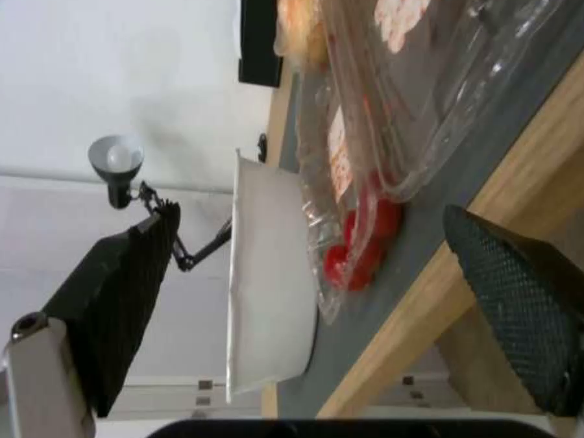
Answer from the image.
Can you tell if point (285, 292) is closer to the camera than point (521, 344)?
no
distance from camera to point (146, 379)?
approx. 1025 mm
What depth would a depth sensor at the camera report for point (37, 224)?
approx. 1073 mm
